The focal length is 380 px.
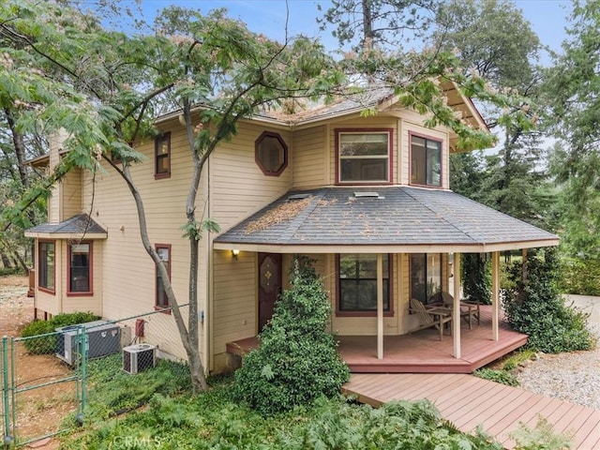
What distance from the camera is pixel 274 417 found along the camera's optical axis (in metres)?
6.12

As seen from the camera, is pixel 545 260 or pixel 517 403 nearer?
pixel 517 403

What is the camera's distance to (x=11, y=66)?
489cm

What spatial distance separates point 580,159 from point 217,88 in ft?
46.7

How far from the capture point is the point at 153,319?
32.3 feet

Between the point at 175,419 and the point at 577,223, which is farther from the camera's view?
the point at 577,223

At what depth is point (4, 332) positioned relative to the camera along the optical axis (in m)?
12.7

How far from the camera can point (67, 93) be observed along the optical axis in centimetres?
581

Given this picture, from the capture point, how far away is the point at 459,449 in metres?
4.17

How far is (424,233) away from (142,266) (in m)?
7.45

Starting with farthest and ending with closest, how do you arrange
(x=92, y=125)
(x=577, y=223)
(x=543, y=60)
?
(x=543, y=60)
(x=577, y=223)
(x=92, y=125)

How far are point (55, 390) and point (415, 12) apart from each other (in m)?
18.9

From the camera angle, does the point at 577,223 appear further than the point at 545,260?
Yes

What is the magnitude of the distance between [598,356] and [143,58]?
11.7 metres

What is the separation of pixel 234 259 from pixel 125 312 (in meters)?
4.58

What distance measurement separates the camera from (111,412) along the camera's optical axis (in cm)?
660

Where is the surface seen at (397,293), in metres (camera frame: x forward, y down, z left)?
(9.07, 1.65, -2.34)

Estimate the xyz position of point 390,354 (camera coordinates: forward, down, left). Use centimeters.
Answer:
(770, 264, -184)

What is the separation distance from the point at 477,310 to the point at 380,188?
406cm

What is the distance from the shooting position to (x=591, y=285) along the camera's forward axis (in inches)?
659

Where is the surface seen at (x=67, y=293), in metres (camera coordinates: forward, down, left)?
(11.66, 2.12, 7.13)

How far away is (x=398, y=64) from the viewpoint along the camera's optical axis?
7137mm

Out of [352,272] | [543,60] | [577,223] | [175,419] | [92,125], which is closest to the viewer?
[92,125]
